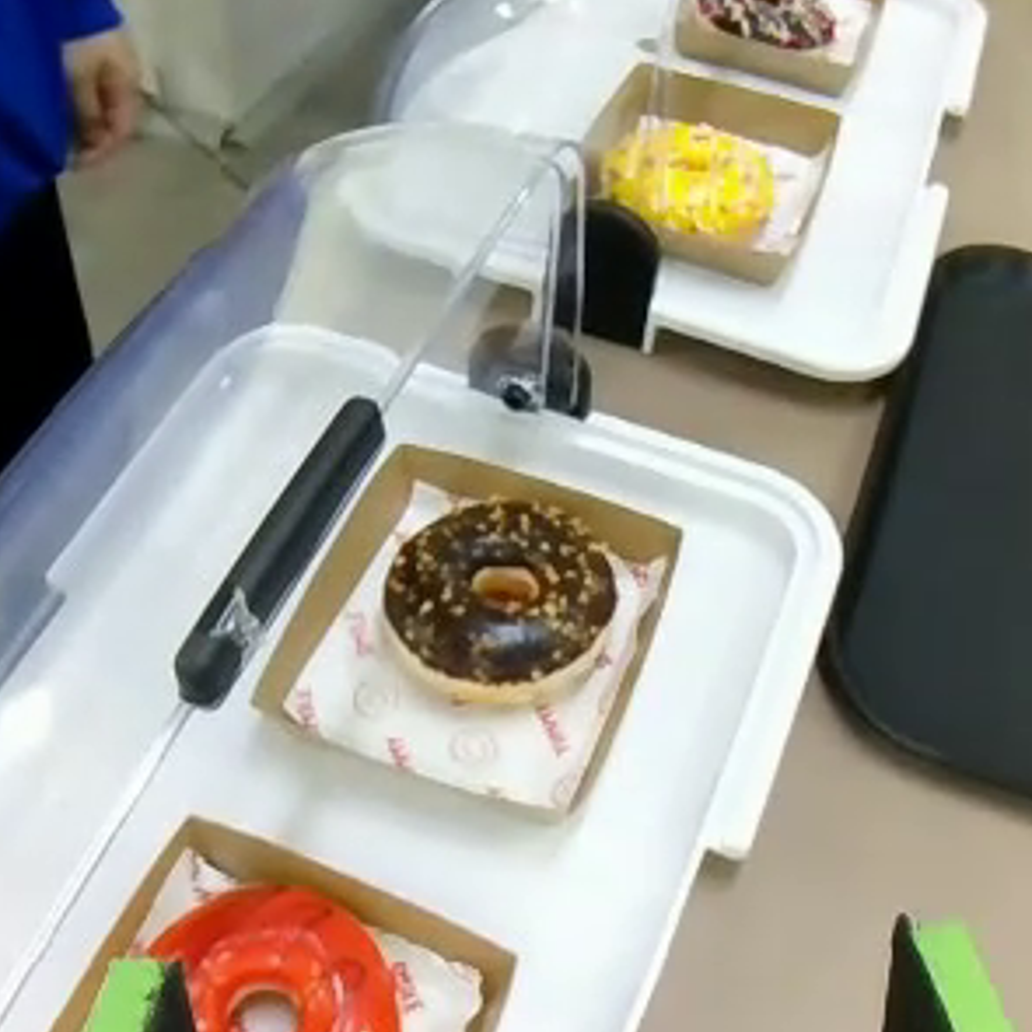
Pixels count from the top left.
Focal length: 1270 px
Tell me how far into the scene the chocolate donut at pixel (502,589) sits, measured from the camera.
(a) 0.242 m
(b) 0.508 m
b
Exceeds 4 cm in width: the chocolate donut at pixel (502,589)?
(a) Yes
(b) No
a
